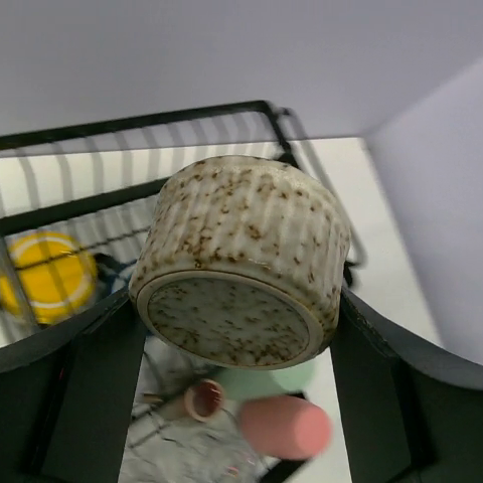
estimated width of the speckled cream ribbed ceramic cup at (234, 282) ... 5.8 centimeters
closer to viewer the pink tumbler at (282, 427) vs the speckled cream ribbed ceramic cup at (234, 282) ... the speckled cream ribbed ceramic cup
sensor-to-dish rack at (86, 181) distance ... 52.1 centimeters
